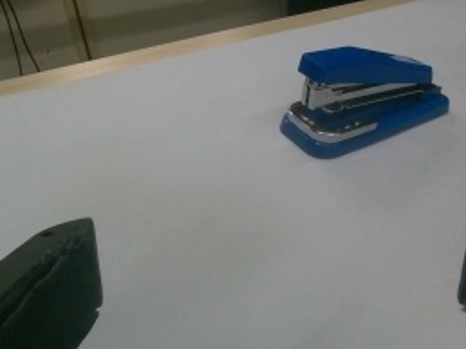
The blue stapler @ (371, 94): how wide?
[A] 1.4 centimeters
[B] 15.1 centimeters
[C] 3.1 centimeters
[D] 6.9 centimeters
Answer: D
